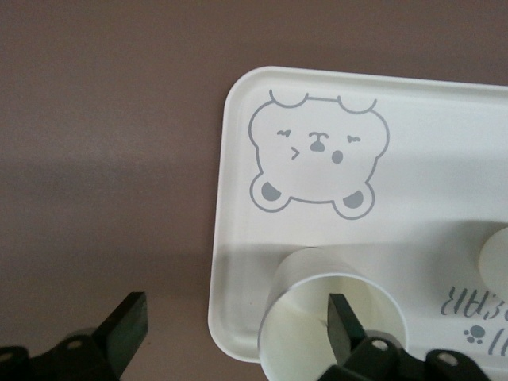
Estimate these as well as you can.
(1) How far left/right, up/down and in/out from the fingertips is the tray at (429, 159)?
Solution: 13.8 cm to the right / 8.2 cm up / 7.0 cm forward
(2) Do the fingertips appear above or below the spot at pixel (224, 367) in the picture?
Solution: above
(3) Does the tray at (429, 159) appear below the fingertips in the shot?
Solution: no
